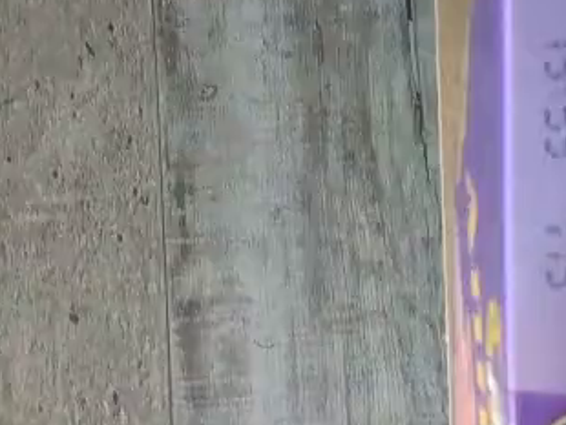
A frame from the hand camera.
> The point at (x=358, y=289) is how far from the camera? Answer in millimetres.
About 378 mm.
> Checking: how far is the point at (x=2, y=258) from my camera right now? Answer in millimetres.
About 382 mm.
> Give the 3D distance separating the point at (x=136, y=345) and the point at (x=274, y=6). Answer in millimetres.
About 125 mm.
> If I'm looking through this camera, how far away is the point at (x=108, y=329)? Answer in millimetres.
About 381 mm.
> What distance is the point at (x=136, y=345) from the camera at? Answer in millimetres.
About 381 mm.
